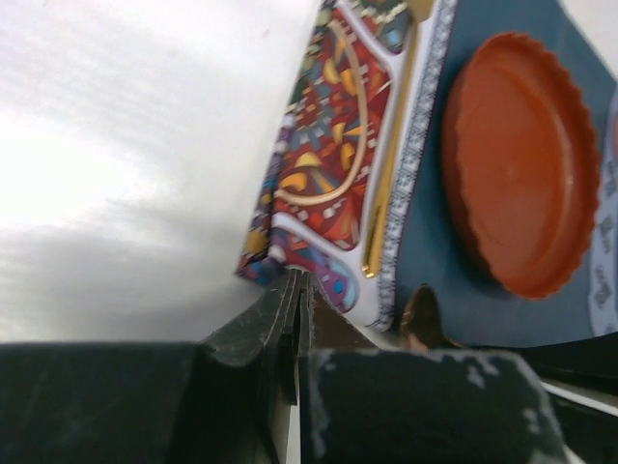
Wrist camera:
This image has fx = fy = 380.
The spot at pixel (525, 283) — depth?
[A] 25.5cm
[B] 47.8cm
A
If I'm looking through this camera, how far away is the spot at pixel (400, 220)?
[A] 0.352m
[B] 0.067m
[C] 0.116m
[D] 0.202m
D
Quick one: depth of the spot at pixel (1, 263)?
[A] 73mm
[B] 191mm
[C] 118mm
C
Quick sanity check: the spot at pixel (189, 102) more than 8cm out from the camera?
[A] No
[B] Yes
B
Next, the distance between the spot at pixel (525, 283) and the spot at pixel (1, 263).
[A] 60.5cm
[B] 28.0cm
B
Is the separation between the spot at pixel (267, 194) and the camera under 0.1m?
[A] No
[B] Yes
A
